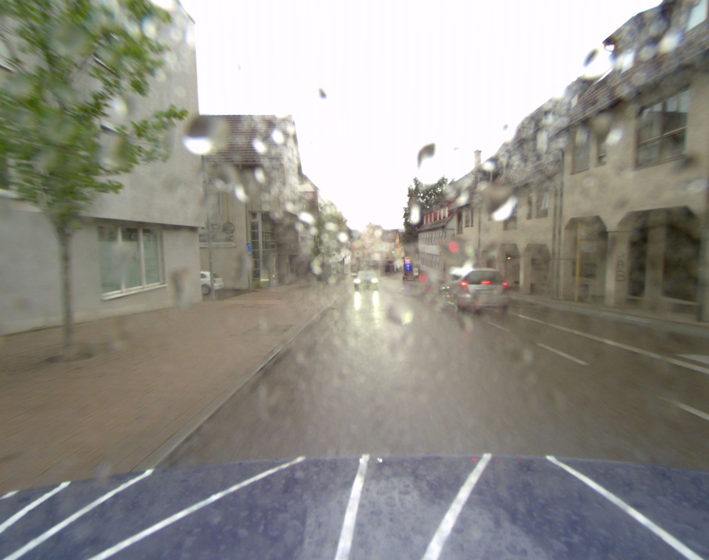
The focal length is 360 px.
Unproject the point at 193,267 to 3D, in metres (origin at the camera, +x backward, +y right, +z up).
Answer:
(-16.22, -7.10, 0.57)

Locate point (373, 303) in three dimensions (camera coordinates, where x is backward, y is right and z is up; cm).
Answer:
(-1724, 92, -113)

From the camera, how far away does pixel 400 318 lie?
39.1ft

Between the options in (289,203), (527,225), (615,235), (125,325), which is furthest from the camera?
(289,203)

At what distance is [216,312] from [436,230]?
33.1m

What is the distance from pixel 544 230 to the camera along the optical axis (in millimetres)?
17557

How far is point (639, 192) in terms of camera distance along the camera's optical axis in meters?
11.4

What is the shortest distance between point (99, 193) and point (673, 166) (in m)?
14.2

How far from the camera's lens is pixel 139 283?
41.4ft

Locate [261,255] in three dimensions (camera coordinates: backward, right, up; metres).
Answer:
(-33.09, -8.42, 2.22)

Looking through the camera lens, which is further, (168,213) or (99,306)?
(168,213)

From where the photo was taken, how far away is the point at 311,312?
559 inches

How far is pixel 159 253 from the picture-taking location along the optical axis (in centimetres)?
1375

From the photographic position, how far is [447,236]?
3686 centimetres

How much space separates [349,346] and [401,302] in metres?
9.64

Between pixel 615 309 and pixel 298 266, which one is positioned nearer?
pixel 615 309

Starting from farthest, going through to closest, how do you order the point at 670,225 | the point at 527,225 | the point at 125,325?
the point at 527,225 → the point at 670,225 → the point at 125,325

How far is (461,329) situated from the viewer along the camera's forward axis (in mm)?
9689

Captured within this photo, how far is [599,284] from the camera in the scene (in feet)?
58.5

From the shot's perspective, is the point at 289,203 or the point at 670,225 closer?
the point at 670,225

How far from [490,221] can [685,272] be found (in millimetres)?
12896

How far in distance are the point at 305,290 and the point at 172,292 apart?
44.9 feet

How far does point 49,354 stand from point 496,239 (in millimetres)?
23113
